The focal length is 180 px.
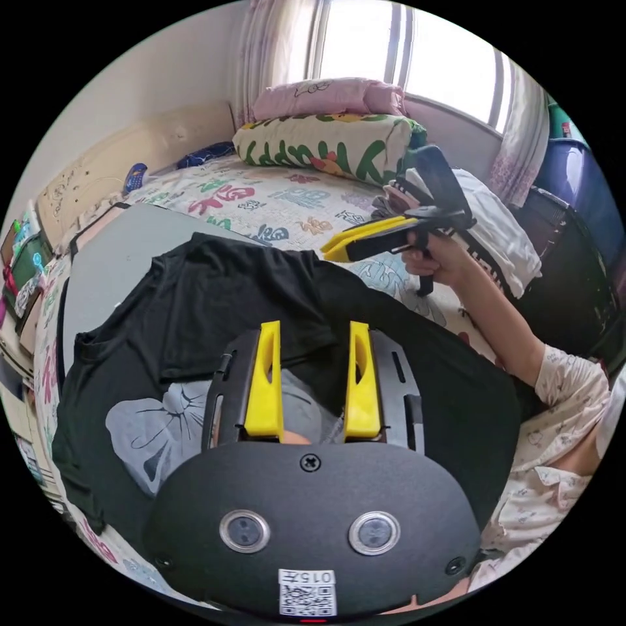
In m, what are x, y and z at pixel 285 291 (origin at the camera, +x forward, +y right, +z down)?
(0.267, -0.044, -0.042)

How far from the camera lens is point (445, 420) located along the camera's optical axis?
0.187m

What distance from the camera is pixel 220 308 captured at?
0.251 m

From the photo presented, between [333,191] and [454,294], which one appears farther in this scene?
[333,191]

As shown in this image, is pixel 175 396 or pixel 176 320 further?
pixel 176 320

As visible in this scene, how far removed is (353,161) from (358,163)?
2.6 centimetres

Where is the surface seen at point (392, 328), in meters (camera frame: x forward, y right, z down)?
(0.260, 0.115, 0.013)

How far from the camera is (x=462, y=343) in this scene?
0.853ft

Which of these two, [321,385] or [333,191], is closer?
[321,385]

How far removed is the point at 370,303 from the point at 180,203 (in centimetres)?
81.9

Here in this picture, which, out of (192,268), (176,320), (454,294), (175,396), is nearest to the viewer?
(175,396)

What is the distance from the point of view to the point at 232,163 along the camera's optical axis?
962 millimetres

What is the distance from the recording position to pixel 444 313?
312mm

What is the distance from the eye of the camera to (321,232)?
0.407 m

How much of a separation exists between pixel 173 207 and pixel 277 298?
2.275 feet

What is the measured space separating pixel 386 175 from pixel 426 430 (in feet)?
2.804

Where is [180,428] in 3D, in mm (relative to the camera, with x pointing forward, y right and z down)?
(161, -162, 131)

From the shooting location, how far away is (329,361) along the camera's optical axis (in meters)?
0.223

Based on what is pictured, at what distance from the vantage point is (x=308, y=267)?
294mm

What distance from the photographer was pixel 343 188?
2.044ft

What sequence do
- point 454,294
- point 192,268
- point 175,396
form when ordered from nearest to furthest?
point 175,396, point 192,268, point 454,294

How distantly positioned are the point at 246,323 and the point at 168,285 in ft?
0.626

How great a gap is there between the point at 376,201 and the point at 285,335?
476 mm
